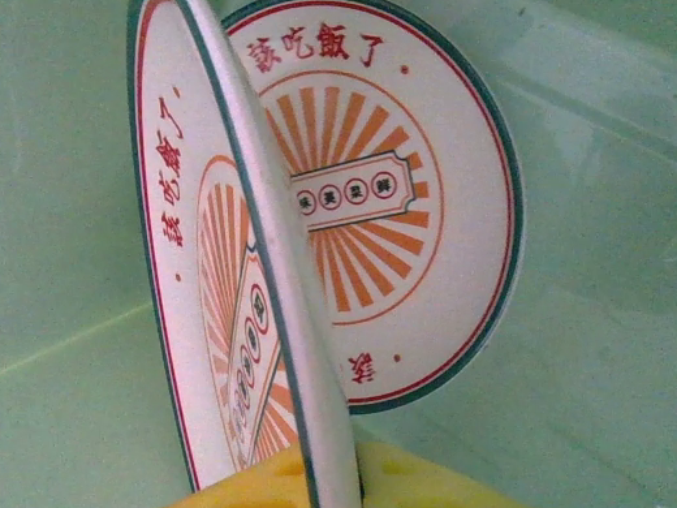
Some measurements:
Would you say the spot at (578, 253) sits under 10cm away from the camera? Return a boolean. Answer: false
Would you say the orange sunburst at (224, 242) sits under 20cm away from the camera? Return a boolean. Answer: true
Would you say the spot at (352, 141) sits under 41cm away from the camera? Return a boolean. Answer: true
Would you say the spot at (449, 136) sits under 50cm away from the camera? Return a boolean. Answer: true
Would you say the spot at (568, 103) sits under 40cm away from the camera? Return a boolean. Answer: true
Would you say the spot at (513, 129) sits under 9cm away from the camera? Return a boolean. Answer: false
